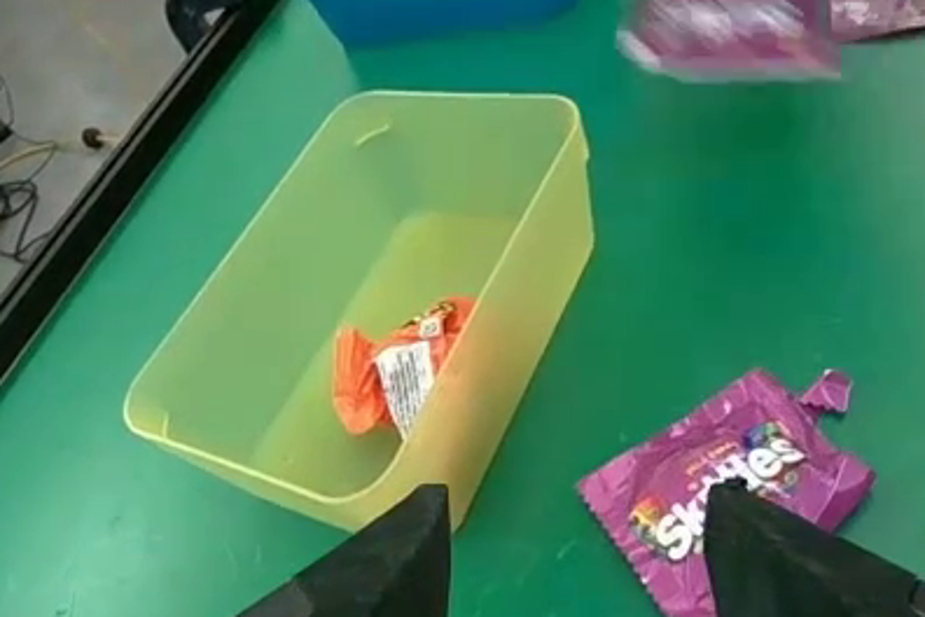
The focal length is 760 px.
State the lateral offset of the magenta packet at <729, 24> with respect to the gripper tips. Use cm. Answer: 7.6cm right
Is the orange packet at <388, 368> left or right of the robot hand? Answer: Left
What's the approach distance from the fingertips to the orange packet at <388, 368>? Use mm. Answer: Approx. 179mm
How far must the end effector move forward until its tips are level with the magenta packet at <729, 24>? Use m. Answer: Approx. 0.233m
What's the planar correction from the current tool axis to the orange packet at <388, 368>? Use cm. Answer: 5.8cm left and 3.8cm down
